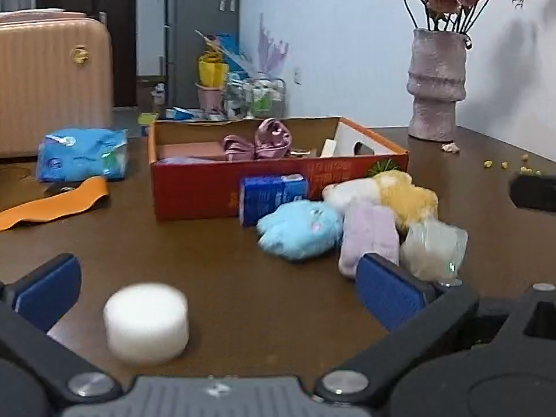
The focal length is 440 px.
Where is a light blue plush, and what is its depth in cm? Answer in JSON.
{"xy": [301, 230], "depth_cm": 40.4}
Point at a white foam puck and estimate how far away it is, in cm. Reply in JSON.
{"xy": [145, 317], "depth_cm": 27.2}
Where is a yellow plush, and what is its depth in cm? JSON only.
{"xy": [411, 202], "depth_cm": 43.2}
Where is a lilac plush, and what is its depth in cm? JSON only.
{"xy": [368, 223], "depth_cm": 39.0}
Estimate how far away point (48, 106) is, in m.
0.67
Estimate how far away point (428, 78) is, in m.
0.81
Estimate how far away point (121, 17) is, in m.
4.60
